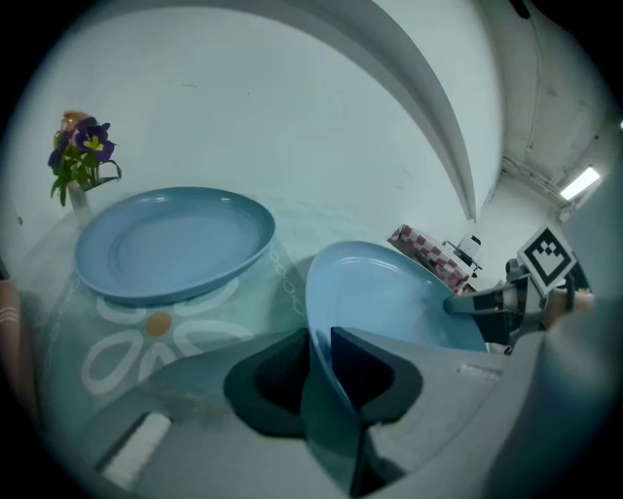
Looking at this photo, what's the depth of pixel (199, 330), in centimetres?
10.5 cm.
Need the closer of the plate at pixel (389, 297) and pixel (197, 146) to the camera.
The plate at pixel (389, 297).
